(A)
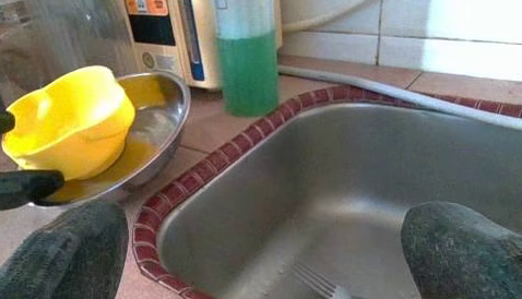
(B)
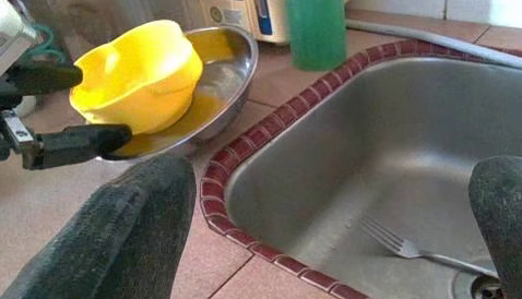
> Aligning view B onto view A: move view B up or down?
down
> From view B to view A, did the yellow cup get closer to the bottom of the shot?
yes
